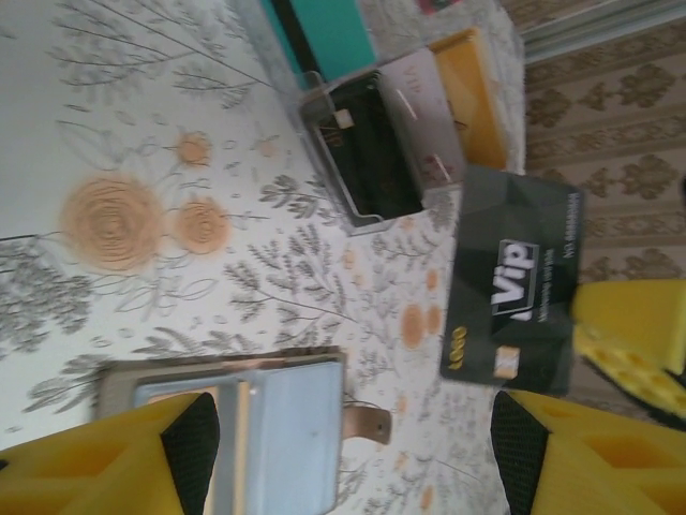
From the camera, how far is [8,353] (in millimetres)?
148

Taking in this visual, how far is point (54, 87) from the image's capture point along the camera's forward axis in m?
0.162

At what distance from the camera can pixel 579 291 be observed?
0.165 metres

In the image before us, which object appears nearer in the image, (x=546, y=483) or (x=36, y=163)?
(x=546, y=483)

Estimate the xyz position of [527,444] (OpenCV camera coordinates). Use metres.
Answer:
(0.033, 0.034, 0.076)

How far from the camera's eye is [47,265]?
0.159 metres

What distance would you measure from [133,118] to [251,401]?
0.150 metres

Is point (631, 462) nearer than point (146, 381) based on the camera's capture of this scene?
Yes

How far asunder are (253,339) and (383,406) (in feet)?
0.482

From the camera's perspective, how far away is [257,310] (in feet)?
0.778

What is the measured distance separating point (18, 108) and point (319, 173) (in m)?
0.165

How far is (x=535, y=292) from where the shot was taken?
16.4 cm

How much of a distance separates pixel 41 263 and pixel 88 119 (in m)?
0.061

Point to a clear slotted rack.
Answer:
[370,162]

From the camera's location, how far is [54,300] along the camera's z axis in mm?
160

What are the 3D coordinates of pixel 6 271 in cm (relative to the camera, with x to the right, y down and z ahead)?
(-12.2, 0.5, 14.9)

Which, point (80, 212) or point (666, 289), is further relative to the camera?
point (80, 212)

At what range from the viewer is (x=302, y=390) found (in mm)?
248
